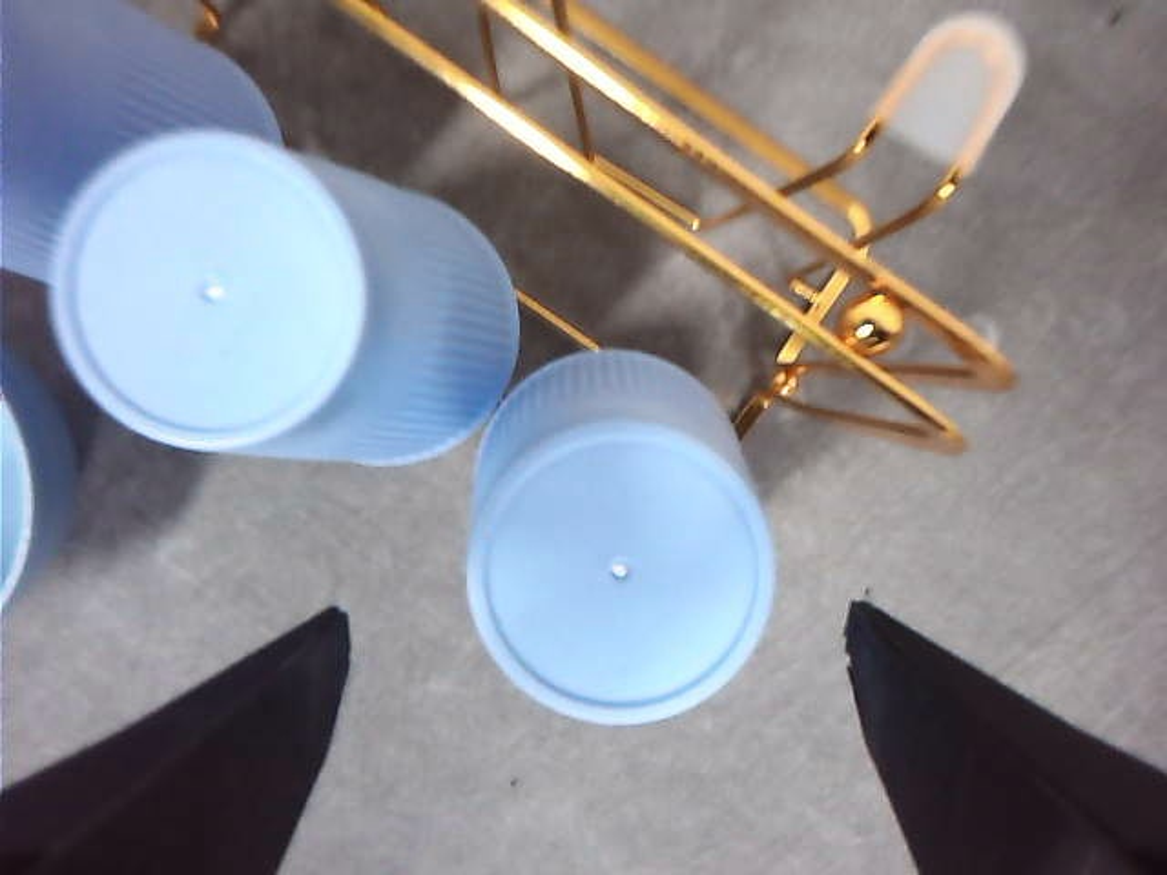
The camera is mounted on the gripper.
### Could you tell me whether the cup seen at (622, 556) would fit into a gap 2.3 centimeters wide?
no

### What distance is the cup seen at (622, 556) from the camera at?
about 14.9 centimeters

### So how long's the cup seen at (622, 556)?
about 7.6 centimeters

